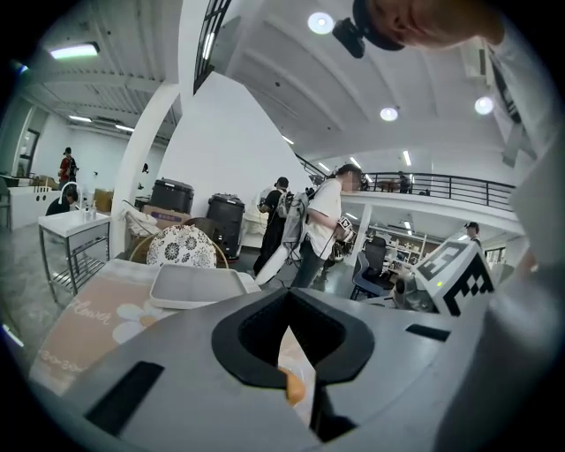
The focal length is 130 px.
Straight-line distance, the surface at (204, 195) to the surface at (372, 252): 10.2ft.
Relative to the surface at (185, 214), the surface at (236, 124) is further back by 2.5ft.
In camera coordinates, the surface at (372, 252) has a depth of 6.6ft.
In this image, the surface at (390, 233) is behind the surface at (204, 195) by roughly 5.7ft.
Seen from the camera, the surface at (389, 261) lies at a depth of 11.0ft.
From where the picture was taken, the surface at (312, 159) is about 24.1ft away.
